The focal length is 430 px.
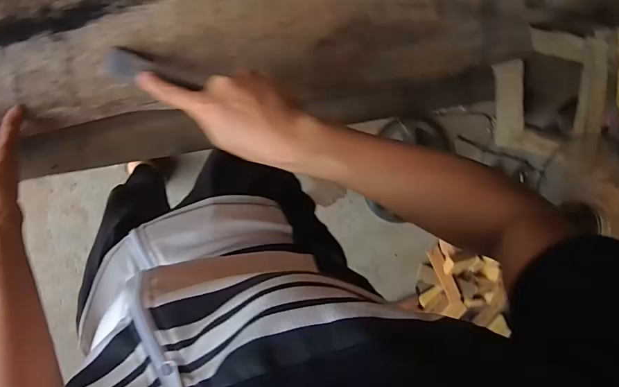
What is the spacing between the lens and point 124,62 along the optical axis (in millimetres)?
407

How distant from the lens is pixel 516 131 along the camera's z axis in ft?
4.978

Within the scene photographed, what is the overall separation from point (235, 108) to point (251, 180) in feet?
0.520

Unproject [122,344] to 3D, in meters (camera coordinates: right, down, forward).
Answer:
(-0.095, 0.083, 0.202)

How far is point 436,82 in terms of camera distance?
59.0cm

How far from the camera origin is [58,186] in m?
1.077

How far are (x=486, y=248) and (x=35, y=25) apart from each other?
489mm

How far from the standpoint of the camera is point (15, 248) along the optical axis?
1.100ft

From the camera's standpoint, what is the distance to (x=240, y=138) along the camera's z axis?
1.170 ft

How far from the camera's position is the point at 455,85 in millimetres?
612

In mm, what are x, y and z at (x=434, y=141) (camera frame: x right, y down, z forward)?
(464, -178, 1512)

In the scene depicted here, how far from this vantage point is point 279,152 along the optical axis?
349 millimetres

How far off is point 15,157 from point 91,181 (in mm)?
826

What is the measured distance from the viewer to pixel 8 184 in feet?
1.120

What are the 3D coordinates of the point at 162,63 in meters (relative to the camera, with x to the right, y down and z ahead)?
(-0.155, -0.138, 0.419)
